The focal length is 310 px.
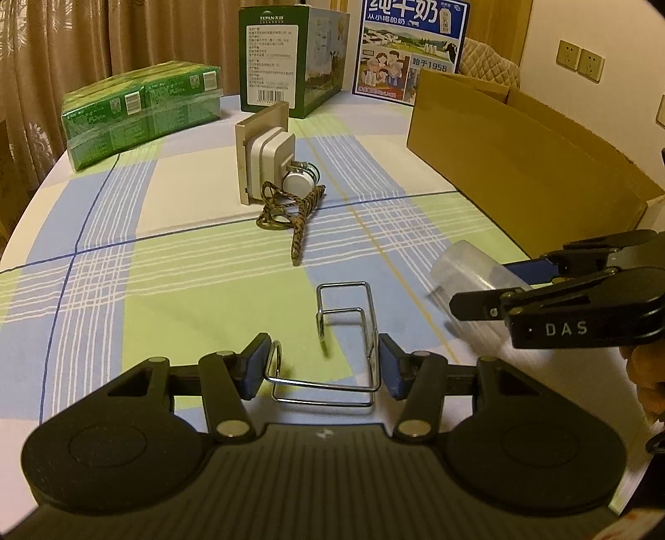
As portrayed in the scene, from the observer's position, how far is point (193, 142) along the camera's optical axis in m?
0.403

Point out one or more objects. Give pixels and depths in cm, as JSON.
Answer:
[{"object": "plaid-clothed table", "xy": [124, 232], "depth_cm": 25.8}]

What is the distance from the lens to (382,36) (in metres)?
0.524

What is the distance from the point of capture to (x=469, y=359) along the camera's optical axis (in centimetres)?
19.1

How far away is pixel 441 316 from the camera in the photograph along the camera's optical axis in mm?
218

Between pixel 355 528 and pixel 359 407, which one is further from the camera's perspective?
pixel 359 407

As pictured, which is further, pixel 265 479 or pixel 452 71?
pixel 452 71

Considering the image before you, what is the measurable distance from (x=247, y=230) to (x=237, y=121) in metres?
0.300

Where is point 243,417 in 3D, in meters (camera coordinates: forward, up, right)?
(0.065, -0.036, -0.019)

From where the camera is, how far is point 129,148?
1.266ft

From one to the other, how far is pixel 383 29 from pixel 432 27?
0.104 meters

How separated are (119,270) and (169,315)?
7.6 cm

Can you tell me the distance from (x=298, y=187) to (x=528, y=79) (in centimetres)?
99.4

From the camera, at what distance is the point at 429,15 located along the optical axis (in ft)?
1.497

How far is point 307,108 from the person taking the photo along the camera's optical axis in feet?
1.600

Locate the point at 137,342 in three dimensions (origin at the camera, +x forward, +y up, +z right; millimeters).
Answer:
(180, -54, -128)

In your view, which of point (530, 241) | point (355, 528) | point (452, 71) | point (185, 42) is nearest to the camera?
point (355, 528)

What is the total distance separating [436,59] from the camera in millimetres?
522
